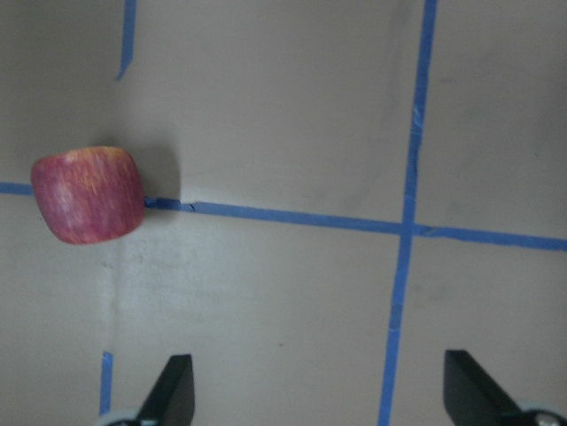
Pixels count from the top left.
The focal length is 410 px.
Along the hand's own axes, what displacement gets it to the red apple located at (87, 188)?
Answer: 14.9 centimetres left, 6.0 centimetres up and 13.2 centimetres forward
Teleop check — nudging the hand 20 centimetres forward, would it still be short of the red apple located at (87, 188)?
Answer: no
